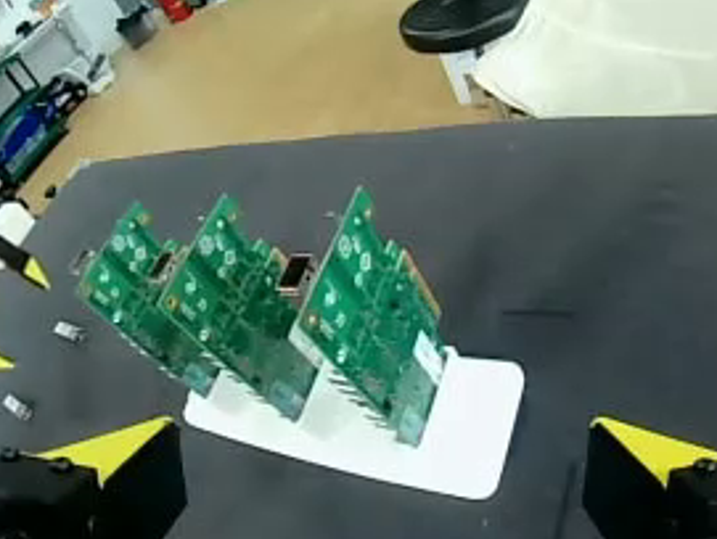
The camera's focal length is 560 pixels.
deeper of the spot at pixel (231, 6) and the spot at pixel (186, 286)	The spot at pixel (231, 6).
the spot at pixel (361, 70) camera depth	2199mm.
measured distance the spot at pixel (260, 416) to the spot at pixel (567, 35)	1082mm.
